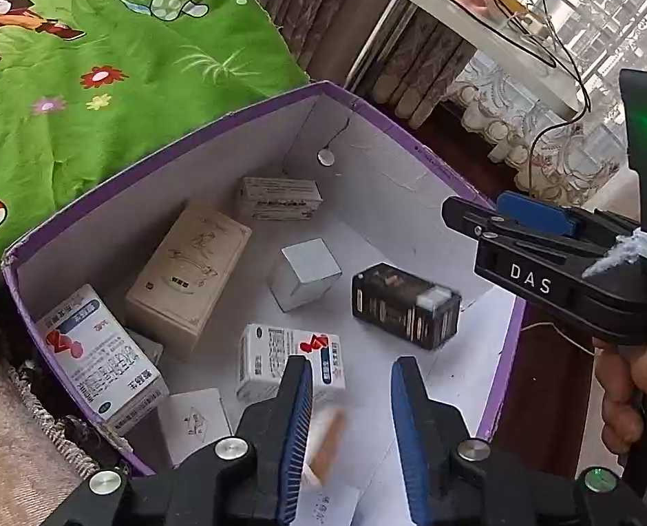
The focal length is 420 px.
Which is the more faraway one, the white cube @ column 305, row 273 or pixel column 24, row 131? Comparing the white cube @ column 305, row 273 with pixel column 24, row 131, the object at greater depth is the white cube @ column 305, row 273.
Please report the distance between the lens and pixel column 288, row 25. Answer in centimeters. Pixel column 288, row 25 has a depth from the camera of 106 centimeters.
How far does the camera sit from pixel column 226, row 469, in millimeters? The camera sees pixel column 226, row 469 at a depth of 74 millimeters.
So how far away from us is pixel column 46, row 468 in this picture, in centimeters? The camera sees pixel column 46, row 468 at a depth of 12 centimeters.
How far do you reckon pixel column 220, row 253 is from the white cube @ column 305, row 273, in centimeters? The distance from pixel column 220, row 253 to the white cube @ column 305, row 273 is 7 centimeters.
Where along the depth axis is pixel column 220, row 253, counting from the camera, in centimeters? Looking through the camera, pixel column 220, row 253 is about 28 centimeters away.
